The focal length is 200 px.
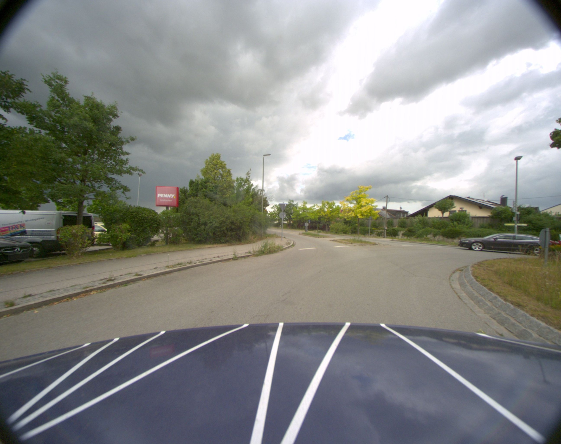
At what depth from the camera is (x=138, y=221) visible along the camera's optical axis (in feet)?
33.2

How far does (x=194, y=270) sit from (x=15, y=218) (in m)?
9.13

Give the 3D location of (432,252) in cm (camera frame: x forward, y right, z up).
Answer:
(1369, 1050, -198)

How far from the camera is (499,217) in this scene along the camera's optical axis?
68.8 feet

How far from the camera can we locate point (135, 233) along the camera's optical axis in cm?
1086

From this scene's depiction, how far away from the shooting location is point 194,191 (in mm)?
16640

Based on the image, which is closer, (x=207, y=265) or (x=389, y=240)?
(x=207, y=265)

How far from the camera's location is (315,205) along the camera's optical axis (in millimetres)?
44930

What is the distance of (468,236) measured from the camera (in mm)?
21392

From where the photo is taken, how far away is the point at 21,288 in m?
4.55

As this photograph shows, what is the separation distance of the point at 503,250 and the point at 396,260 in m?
9.67

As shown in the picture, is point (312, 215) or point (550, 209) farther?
point (550, 209)

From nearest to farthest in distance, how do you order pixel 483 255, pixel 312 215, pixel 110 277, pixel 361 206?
pixel 110 277
pixel 483 255
pixel 361 206
pixel 312 215

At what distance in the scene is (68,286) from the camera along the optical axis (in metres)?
4.80

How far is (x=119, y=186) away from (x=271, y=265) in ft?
27.1

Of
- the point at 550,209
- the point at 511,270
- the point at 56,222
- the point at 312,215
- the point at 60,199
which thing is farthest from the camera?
the point at 550,209

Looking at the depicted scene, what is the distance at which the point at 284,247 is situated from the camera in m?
13.8

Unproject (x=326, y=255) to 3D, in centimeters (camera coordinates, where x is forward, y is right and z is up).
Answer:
(1149, 264, -180)

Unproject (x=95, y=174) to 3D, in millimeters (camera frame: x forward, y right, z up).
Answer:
(7767, -7319, 1961)

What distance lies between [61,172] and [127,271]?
4818 mm

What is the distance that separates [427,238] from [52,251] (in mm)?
33100

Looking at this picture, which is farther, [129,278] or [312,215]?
[312,215]

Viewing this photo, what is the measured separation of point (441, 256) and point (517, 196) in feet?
47.0
